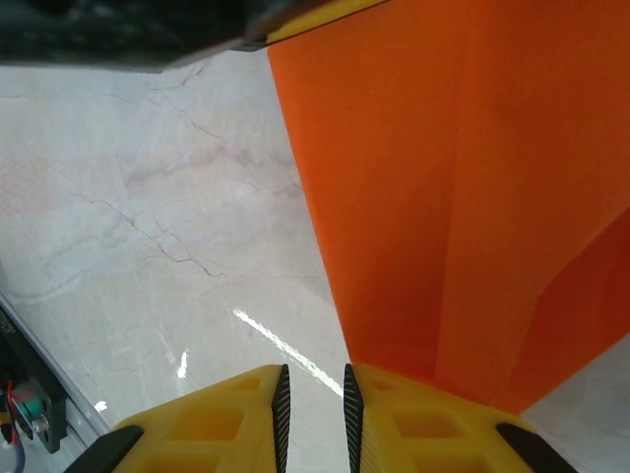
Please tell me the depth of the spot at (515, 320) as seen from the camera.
74 mm
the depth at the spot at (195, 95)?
129 mm
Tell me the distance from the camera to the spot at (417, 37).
78 mm
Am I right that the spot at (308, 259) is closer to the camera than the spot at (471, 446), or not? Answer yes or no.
No
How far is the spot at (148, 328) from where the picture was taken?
184 mm
